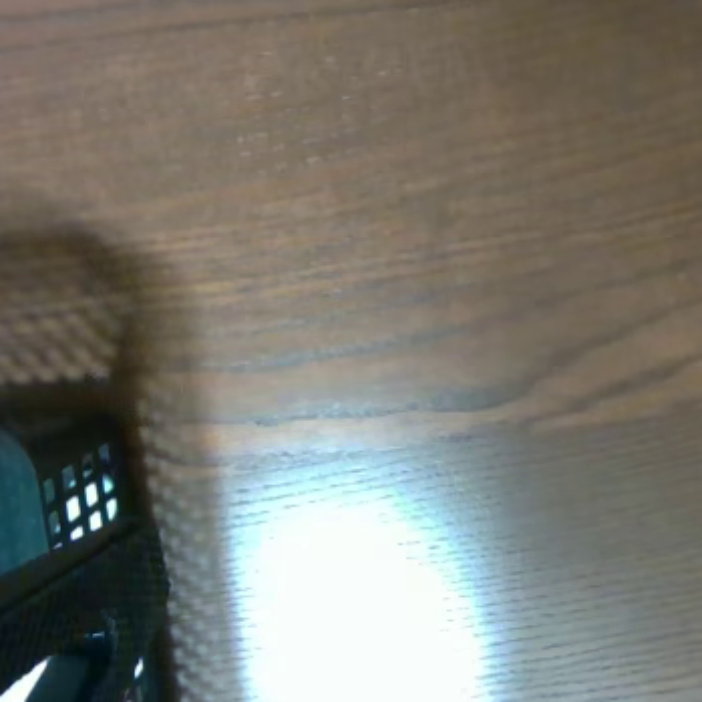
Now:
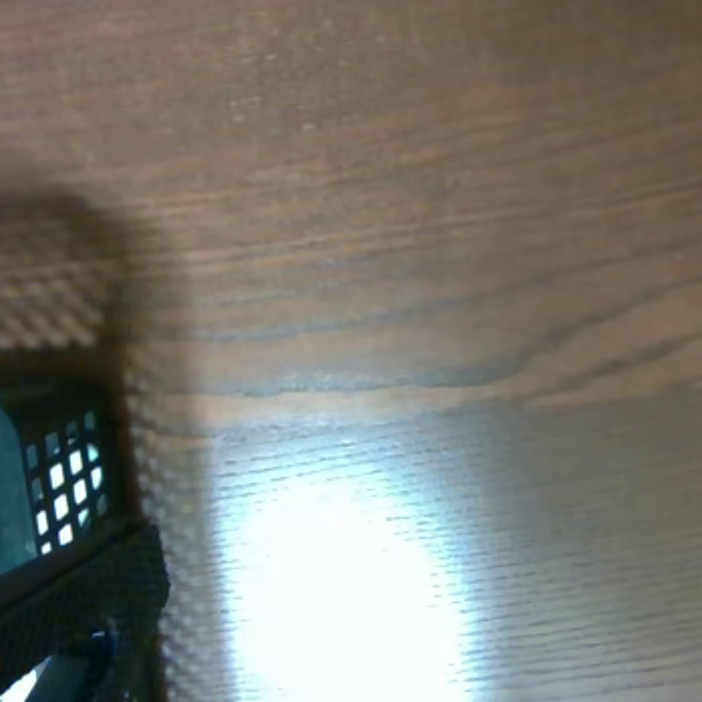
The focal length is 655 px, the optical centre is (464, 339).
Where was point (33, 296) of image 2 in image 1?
[48, 331]
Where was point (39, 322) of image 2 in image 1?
[54, 357]
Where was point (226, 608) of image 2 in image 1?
[240, 636]
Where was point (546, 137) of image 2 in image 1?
[546, 164]
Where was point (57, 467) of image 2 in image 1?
[73, 500]
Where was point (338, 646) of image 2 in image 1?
[353, 673]
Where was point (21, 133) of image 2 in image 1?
[35, 174]
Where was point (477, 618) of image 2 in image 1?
[490, 642]
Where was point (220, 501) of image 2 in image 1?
[233, 530]
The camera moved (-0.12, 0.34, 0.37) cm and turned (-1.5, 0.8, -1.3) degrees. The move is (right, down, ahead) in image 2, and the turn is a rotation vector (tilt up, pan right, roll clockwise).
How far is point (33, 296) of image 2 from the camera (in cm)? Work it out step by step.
In image 1: (48, 331)
Lens distortion: small
With the camera's turn undone = (48, 331) rotated by (1.5, -0.8, 1.3) degrees = (35, 304)
Parallax in y = 304 − 296 = 8 px, too small to triangulate
Depth ≈ 28.8 cm
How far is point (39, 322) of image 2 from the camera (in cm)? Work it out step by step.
In image 1: (54, 357)
Lens distortion: small
With the camera's turn undone = (54, 357) rotated by (1.5, -0.8, 1.3) degrees = (41, 330)
Parallax in y = 330 − 322 = 8 px, too small to triangulate
Depth ≈ 29.0 cm
